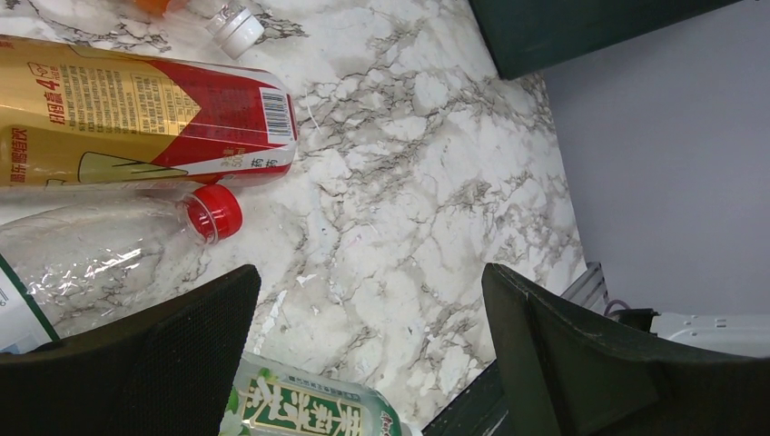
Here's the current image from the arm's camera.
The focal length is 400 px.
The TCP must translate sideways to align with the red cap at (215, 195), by 8.8cm left.
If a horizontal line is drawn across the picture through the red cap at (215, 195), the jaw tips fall below it.
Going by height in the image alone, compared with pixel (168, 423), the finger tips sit higher.
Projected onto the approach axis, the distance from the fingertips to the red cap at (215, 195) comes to 7.1cm.
